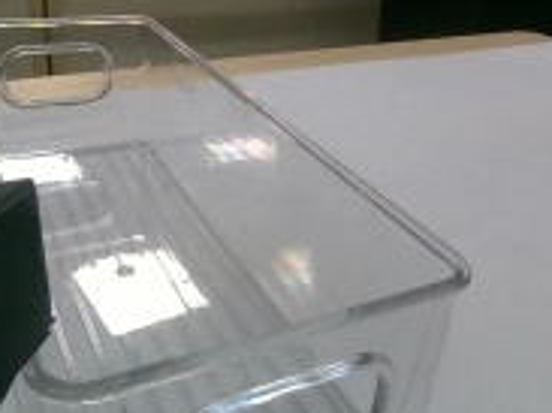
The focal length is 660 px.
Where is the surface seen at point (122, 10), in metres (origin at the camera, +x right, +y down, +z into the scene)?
(-0.378, -0.484, 1.585)

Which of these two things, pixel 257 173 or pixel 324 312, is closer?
pixel 324 312

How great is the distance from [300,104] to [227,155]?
19.3 cm

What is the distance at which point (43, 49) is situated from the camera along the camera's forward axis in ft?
1.07

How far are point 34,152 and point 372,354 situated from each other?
0.860ft

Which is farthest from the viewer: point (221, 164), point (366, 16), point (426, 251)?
point (366, 16)

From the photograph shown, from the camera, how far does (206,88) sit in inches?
10.75

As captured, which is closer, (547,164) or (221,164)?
(221,164)

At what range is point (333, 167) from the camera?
0.20 metres

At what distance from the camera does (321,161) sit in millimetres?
202

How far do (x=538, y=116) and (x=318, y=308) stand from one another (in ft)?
1.02

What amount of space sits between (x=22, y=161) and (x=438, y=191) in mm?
223

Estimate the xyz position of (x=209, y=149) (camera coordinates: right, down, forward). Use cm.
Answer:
(-2.9, -2.6, 28.6)

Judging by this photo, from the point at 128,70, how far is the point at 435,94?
24.5cm

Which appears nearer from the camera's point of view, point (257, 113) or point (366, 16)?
point (257, 113)

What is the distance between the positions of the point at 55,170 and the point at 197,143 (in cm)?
8.9

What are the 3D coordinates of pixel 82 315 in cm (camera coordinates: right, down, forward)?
(-7.2, 4.0, 25.0)

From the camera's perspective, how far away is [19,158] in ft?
1.14

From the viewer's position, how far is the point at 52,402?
0.11 metres

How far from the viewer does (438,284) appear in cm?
14.7

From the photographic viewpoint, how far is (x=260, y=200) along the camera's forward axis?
250mm

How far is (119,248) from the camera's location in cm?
28.7

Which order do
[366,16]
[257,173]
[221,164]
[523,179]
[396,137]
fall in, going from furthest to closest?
[366,16], [396,137], [523,179], [221,164], [257,173]
